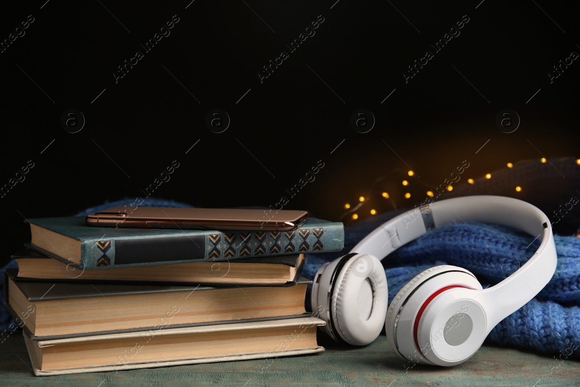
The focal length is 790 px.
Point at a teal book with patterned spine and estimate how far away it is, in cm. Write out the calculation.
Position in the image: (172, 242)
Edge pixels: (28, 244), (343, 242)
Size in the image = √((343 − 28)² + (244 − 242)²) = 315 px
Actual size ≈ 20.4 cm
Depth = focal length × actual size / size in the image = 790 × 20.4 / 315 = 51.2 cm
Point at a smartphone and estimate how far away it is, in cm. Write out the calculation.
Position in the image: (199, 219)
Edge pixels: (87, 217), (307, 219)
Size in the image = √((307 − 87)² + (219 − 217)²) = 220 px
Actual size ≈ 14.6 cm
Depth = focal length × actual size / size in the image = 790 × 14.6 / 220 = 52.4 cm
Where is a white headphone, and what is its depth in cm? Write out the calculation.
Position in the image: (436, 291)
Edge pixels: (323, 319), (554, 246)
Size in the image = √((554 − 323)² + (319 − 246)²) = 242 px
Actual size ≈ 15.8 cm
Depth = focal length × actual size / size in the image = 790 × 15.8 / 242 = 51.6 cm
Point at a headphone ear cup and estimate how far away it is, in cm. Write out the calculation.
Position in the image: (415, 300)
Edge pixels: (390, 343), (452, 266)
Size in the image = √((452 − 390)² + (343 − 266)²) = 99 px
Actual size ≈ 6.1 cm
Depth = focal length × actual size / size in the image = 790 × 6.1 / 99 = 48.7 cm
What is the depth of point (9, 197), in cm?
69.1
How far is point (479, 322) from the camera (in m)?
0.485
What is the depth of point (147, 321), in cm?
51.1
